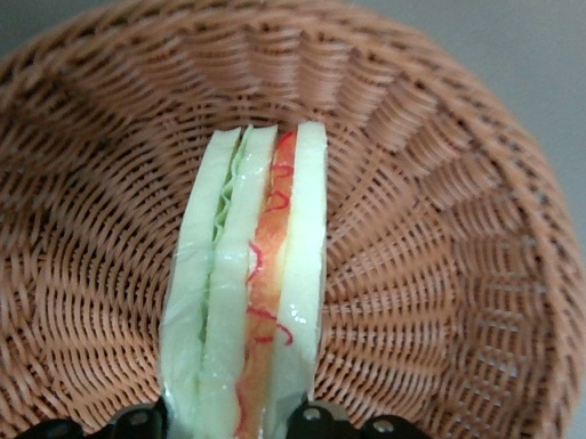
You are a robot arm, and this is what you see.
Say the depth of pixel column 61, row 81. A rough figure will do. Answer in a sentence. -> The camera is 0.17 m from pixel column 61, row 81.
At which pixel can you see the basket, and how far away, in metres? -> column 443, row 271, 0.22 m
